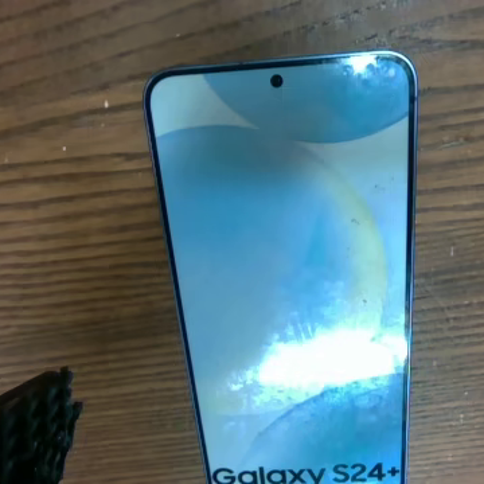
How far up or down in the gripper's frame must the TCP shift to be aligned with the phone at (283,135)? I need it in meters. up: 0.05
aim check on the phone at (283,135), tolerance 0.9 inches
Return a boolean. False
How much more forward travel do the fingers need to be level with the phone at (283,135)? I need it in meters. 0.05
